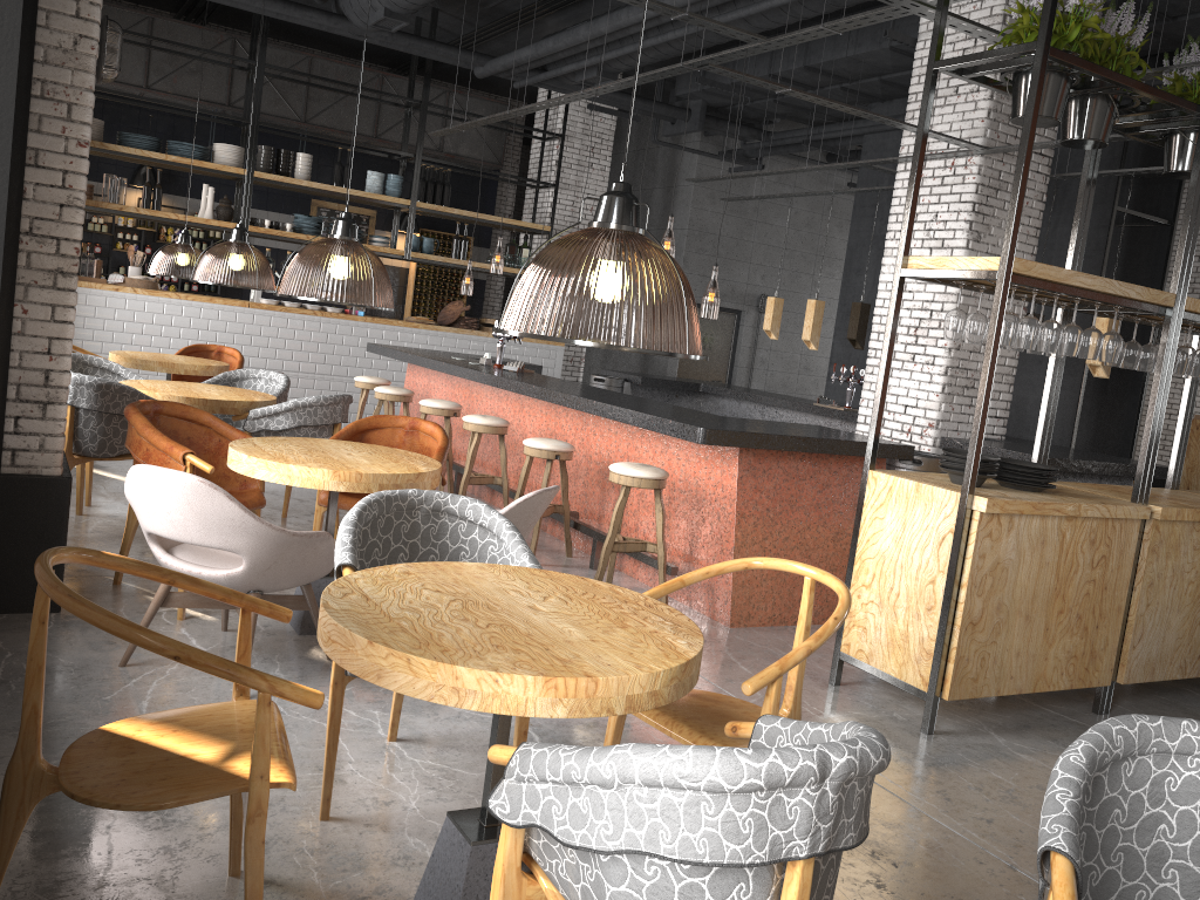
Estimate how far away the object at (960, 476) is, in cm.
471.2
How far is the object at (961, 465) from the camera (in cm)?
471.0
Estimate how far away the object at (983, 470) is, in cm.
471.0
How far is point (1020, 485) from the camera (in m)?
4.859
